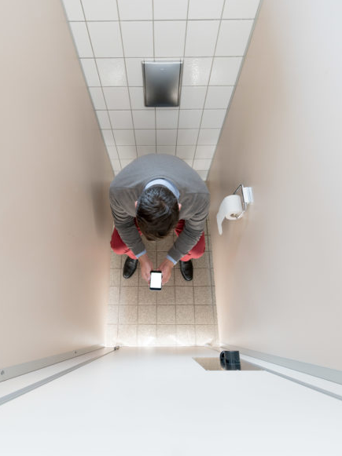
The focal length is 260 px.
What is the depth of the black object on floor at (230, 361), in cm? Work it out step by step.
Endpoints: (219, 360), (240, 360)
Actual size ≈ 7.6 cm
Size in pixels = 240 - 219 = 21 px
Distance from the camera = focal length × actual size / size in pixels = 260 × 7.6 / 21 = 94.1 cm
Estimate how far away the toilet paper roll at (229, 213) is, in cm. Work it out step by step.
Endpoints: (238, 194), (219, 234)
Actual size ≈ 30.3 cm
Size in pixels = √((238 - 219)² + (234 - 194)²) = 44 px
Distance from the camera = focal length × actual size / size in pixels = 260 × 30.3 / 44 = 179.0 cm
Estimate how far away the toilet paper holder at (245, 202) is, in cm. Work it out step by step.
Endpoints: (250, 186), (237, 219)
Actual size ≈ 22.2 cm
Size in pixels = √((250 - 237)² + (219 - 186)²) = 35 px
Distance from the camera = focal length × actual size / size in pixels = 260 × 22.2 / 35 = 164.9 cm
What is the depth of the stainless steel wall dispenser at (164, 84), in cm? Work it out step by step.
Endpoints: (163, 61), (162, 108)
Actual size ≈ 35.2 cm
Size in pixels = √((163 - 162)² + (108 - 61)²) = 47 px
Distance from the camera = focal length × actual size / size in pixels = 260 × 35.2 / 47 = 194.7 cm
